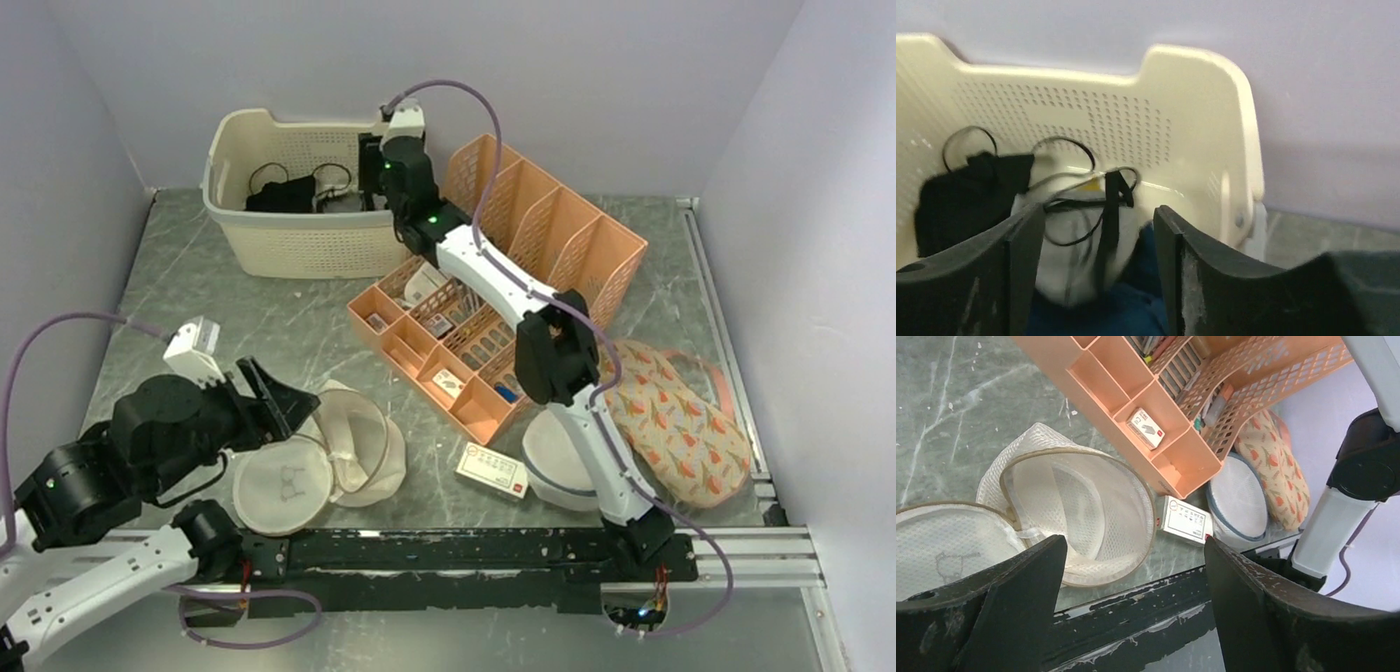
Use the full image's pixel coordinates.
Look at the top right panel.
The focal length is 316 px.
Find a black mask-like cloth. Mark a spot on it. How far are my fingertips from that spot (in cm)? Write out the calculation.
Where the fingertips would meet: pixel (1098, 212), depth: about 14.9 cm
Black mask-like cloth: pixel (961, 199), depth: about 37.4 cm
Forward = object depth - fingertip depth = 37.4 - 14.9 = 22.5 cm
Right of the fingertips: about -17.3 cm
Down from the fingertips: about 1.4 cm
Total distance = sqrt(forward^2 + right^2 + down^2) = sqrt(22.5^2 + (-17.3)^2 + 1.4^2) = 28.4 cm
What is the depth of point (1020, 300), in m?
0.110
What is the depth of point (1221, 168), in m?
0.253
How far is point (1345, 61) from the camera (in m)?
0.219
